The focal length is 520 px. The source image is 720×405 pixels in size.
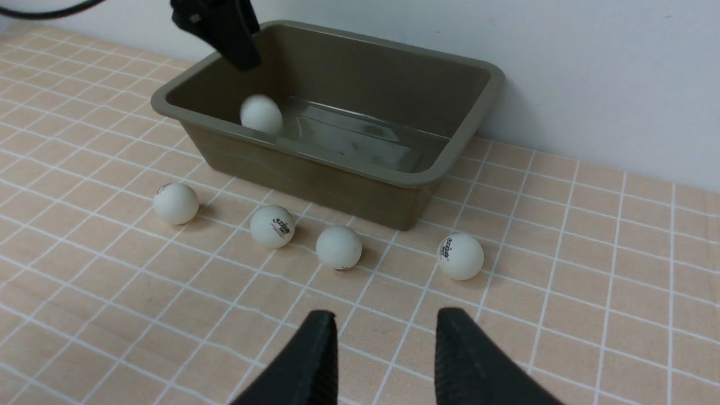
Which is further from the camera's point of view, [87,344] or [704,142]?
[704,142]

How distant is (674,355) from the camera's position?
392 mm

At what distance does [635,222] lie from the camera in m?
0.504

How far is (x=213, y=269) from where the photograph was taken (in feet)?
1.542

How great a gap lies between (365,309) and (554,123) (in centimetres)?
30.7

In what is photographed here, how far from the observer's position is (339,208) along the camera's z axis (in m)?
0.514

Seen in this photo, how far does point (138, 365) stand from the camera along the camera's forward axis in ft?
1.310

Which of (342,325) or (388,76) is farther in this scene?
(388,76)

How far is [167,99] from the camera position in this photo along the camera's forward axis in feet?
1.725

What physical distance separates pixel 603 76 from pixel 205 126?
38.8 cm

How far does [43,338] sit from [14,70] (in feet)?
1.657

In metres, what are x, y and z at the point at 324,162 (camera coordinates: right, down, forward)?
(-0.030, -0.033, 0.441)

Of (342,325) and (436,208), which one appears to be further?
(436,208)

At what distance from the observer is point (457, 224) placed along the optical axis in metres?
0.508

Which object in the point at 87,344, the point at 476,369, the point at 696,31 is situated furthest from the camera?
the point at 696,31

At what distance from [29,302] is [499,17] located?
1.662 ft

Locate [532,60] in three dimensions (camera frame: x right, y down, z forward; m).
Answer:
(0.179, -0.147, 0.540)

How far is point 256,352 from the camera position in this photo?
0.405m

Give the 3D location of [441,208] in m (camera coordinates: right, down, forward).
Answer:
(0.082, 0.006, 0.526)

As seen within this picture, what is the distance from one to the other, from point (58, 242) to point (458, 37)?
17.68 inches

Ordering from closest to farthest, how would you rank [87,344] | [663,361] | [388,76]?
1. [663,361]
2. [87,344]
3. [388,76]

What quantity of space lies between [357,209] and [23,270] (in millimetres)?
305

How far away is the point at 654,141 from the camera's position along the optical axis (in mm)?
533
